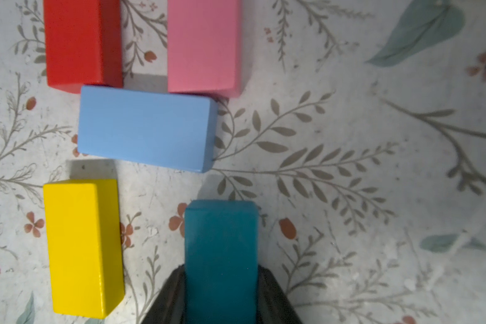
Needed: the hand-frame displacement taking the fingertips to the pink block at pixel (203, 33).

left: 0.009 m, up: 0.093 m and forward: 0.031 m

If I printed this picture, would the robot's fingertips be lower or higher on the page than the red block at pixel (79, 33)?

lower

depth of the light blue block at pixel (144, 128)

around 0.088 m

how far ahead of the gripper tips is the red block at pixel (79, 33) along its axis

around 0.042 m

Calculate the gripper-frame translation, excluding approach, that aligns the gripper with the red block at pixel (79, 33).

left: 0.064 m and up: 0.094 m

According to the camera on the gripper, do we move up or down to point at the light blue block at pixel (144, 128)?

up

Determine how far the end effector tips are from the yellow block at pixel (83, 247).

around 0.067 m

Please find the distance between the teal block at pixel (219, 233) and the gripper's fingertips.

around 0.027 m

